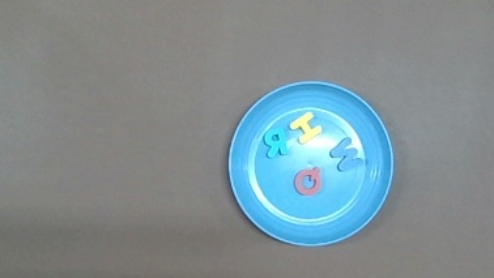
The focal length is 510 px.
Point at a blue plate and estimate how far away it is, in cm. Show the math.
Location: (301, 223)
Opposite edges: (228, 163), (394, 163)
Span in pixels = 394 - 228 = 166 px
True span ≈ 20.1 cm
Depth = focal length · true span / span in pixels = 510 · 20.1 / 166 = 61.8 cm
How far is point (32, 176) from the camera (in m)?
0.634
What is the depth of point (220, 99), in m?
0.628
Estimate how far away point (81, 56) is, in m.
0.625
